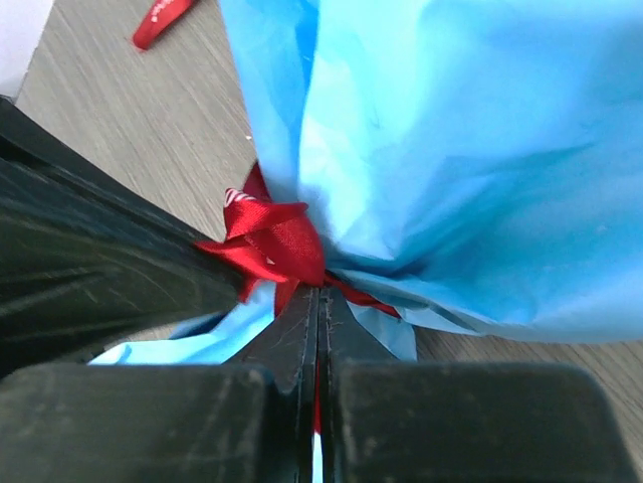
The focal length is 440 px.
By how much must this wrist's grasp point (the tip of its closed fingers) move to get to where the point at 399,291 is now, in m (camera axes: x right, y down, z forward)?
(0.024, -0.002, -0.018)

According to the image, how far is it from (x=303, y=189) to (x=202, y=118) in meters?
0.170

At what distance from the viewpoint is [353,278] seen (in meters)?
0.134

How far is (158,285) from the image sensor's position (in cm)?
12.0

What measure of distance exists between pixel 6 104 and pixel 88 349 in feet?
0.219

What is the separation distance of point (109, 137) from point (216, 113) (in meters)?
0.120

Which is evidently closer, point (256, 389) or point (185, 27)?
point (256, 389)

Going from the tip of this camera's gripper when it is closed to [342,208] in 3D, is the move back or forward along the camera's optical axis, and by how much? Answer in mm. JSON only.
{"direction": "back", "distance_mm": 28}

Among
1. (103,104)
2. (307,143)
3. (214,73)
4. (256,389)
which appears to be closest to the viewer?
(256,389)

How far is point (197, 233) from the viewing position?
0.430 feet

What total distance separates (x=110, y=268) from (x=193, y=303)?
0.086 ft

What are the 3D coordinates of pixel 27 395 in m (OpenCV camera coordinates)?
(-0.022, 0.012, 0.033)

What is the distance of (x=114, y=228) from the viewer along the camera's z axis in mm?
107

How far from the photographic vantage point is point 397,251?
0.403 ft

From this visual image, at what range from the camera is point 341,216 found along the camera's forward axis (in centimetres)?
12.3

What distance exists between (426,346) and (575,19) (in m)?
0.138

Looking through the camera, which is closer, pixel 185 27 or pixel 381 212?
pixel 381 212

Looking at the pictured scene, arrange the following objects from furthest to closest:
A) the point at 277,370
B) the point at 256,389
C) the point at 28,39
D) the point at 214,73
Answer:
1. the point at 28,39
2. the point at 214,73
3. the point at 277,370
4. the point at 256,389

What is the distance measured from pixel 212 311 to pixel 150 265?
1.05 inches

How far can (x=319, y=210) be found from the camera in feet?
0.418

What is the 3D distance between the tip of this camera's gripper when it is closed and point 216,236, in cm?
13.4

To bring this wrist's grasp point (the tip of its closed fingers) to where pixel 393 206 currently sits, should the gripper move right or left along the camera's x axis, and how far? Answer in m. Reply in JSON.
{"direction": "right", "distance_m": 0.020}

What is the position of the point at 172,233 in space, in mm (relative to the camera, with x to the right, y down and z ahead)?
(-42, -2, 122)

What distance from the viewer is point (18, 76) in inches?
17.74

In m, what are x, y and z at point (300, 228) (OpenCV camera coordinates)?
(-0.006, -0.004, 0.128)

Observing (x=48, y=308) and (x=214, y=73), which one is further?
(x=214, y=73)

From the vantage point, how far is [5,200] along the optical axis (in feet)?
0.292
